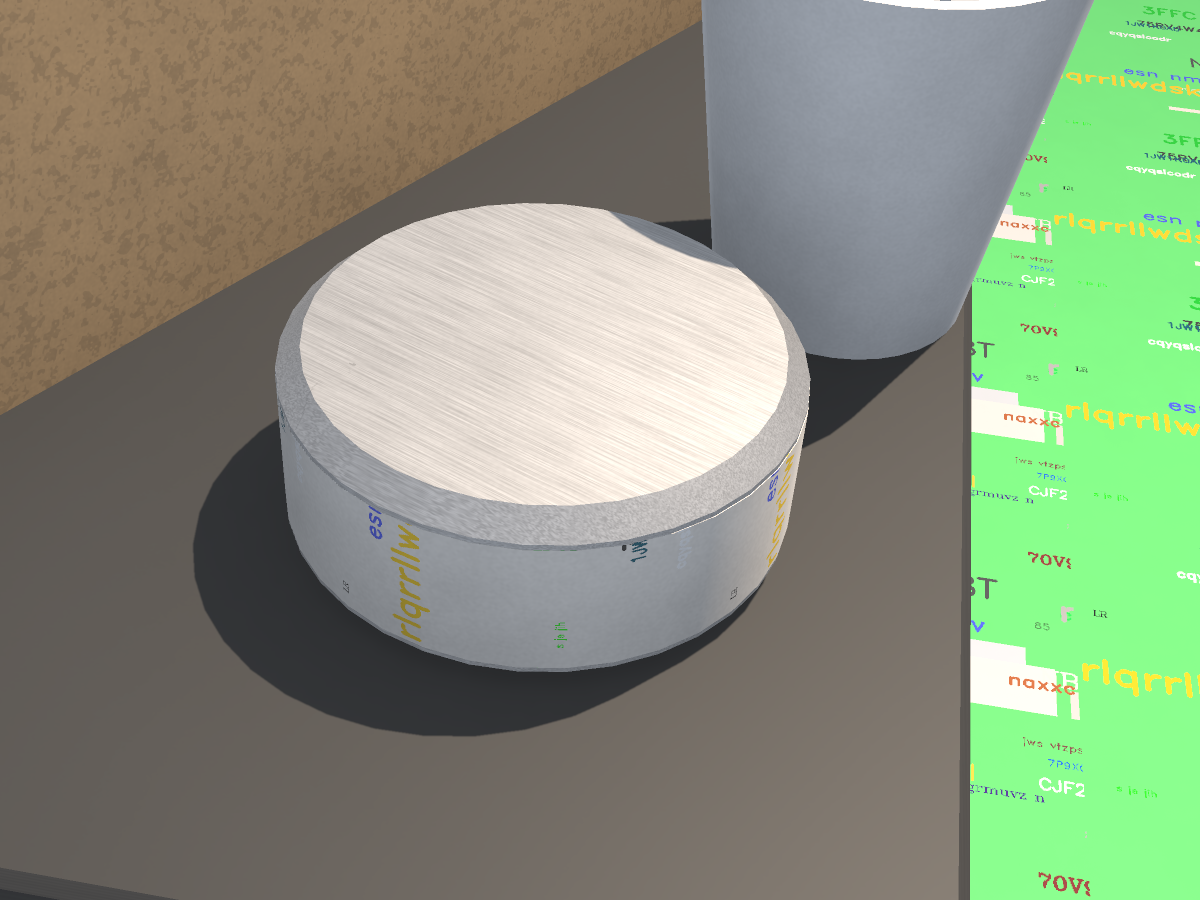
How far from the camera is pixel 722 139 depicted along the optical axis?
12.24 inches

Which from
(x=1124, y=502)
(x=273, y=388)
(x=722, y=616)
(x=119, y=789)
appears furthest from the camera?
(x=1124, y=502)

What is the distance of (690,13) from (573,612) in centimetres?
21.8

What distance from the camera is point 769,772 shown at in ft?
0.83

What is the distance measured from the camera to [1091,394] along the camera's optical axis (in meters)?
1.51

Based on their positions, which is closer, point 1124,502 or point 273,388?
point 273,388

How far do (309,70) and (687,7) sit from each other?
0.421 feet

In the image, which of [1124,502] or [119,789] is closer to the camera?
[119,789]

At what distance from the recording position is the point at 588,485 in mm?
245

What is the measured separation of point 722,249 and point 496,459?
0.10 metres

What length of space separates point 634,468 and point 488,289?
4.8cm

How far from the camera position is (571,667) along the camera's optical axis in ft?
0.85

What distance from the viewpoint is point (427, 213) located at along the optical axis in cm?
35.7

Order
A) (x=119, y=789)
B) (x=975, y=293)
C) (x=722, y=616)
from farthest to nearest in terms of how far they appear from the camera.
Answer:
1. (x=975, y=293)
2. (x=722, y=616)
3. (x=119, y=789)

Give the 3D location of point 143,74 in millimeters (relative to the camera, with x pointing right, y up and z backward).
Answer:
(-78, 64, -292)

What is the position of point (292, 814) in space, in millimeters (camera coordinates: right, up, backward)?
(-44, -52, -242)

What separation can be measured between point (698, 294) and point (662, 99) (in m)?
0.13

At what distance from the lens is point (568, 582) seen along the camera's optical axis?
0.25 meters

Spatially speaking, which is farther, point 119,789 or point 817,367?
point 817,367

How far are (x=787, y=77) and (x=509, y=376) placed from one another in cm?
7.2

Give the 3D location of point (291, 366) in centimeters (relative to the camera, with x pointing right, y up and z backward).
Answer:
(-4.8, 1.3, -26.4)

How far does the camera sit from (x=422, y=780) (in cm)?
24.8

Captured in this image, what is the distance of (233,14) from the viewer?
0.30 metres
